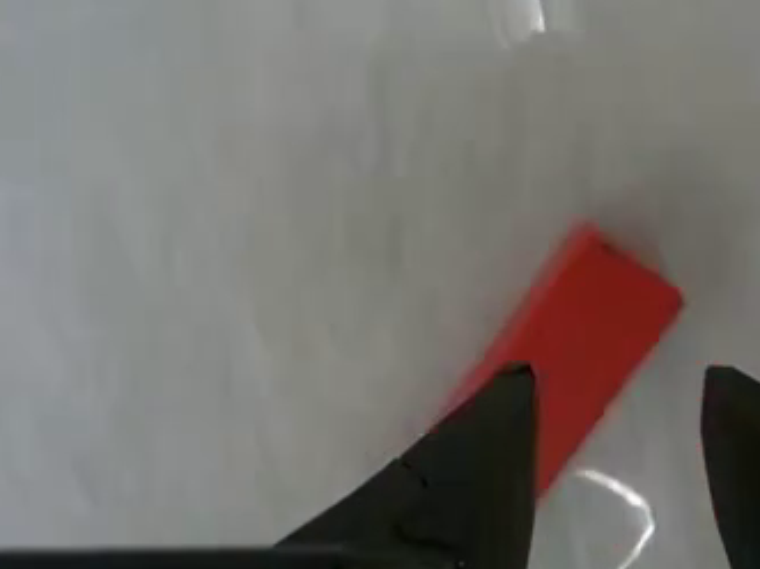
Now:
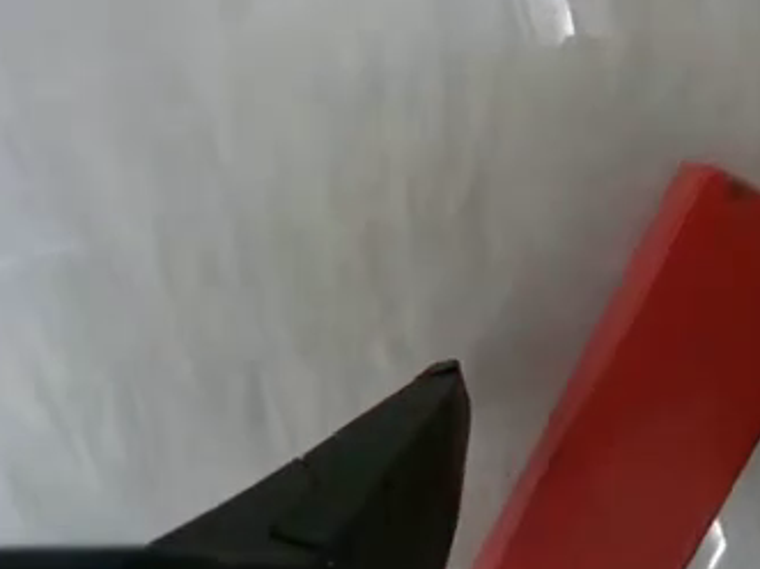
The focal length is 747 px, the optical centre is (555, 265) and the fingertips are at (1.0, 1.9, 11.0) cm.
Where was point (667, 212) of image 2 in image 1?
[557, 258]
